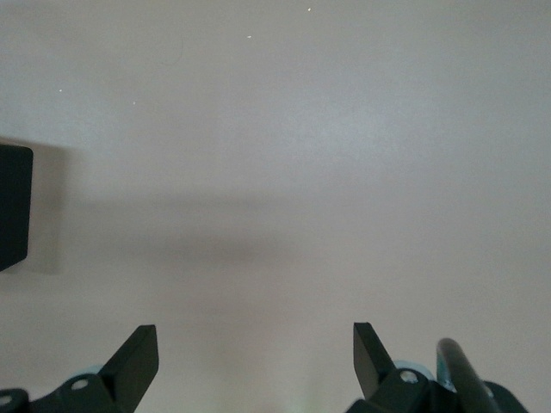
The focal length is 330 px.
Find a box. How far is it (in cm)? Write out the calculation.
Location: (13, 216)
Edges: (16, 145), (16, 263)
Apparent size = 263 - 145 = 118 px
Real size ≈ 22.5 cm
Distance from the camera = focal length * real size / apparent size = 330 * 22.5 / 118 = 62.9 cm
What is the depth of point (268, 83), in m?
0.594
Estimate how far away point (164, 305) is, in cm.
66.6
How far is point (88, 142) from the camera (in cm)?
62.2
